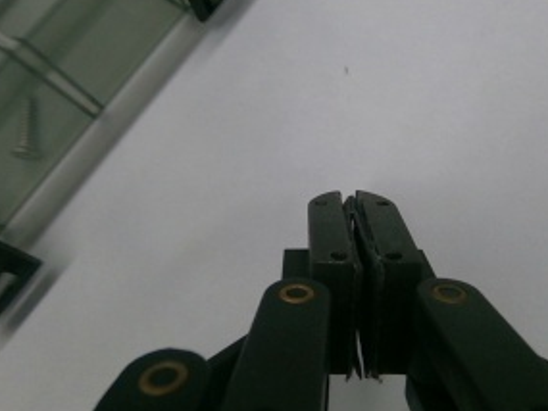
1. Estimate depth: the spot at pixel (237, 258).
Looks like 12.9 cm.
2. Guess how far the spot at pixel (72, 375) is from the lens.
The spot at pixel (72, 375) sits about 12.8 cm away.
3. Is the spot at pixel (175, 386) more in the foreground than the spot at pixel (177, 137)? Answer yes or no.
Yes
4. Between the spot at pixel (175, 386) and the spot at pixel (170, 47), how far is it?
Looks like 12.2 cm.
